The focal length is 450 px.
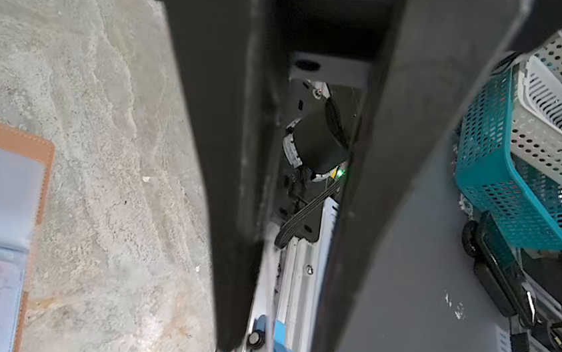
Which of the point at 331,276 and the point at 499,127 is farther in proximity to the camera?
the point at 499,127

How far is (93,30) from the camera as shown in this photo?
0.396m

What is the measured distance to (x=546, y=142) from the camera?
749 mm

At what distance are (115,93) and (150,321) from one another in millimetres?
182

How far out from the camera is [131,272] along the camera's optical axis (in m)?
0.327

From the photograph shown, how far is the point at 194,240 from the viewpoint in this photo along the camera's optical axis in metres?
0.377

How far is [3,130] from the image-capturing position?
307 mm

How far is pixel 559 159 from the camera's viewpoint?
0.767m

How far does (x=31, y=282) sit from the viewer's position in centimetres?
27.8

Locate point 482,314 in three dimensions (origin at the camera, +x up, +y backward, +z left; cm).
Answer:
(-20.1, -67.3, -30.6)

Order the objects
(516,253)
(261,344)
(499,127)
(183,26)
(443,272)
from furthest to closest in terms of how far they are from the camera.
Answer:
(516,253) > (499,127) > (443,272) > (261,344) > (183,26)

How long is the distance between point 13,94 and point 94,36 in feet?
0.315

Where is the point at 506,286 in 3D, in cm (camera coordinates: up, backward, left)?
(-16.4, -69.3, -35.0)

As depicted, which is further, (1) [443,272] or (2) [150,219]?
(1) [443,272]

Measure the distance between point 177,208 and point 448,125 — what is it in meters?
0.316

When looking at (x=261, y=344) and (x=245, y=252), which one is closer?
(x=245, y=252)

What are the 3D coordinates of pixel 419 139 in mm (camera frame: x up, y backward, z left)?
(6, -90, -27)

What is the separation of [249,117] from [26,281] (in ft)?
0.829

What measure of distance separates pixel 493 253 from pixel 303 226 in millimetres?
413

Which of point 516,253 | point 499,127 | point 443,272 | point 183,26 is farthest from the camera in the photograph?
point 516,253

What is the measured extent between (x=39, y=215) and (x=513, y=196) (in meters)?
0.689

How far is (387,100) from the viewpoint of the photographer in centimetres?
9.0

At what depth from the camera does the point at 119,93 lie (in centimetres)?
38.7
